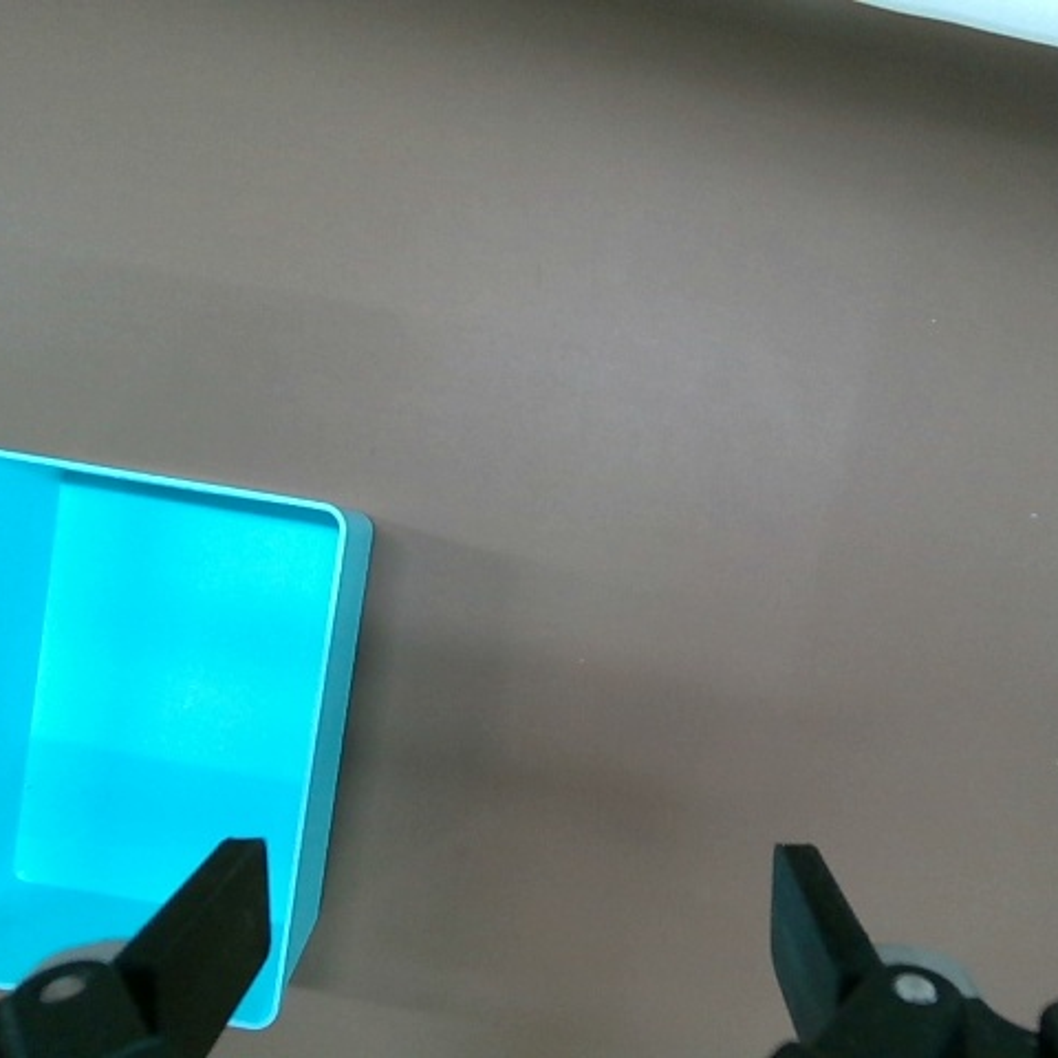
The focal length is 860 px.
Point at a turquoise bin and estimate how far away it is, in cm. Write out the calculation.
Position in the image: (137, 651)
Endpoints: (92, 942), (158, 477)
Span in the image = sqrt((158 - 92)^2 + (942 - 477)^2) = 470 px
Physical span ≈ 32.0 cm
Distance = focal length * physical span / span in the image = 860 * 32.0 / 470 = 58.6 cm
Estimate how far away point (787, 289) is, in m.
0.588
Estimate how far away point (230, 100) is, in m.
0.584
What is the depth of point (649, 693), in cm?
60.5
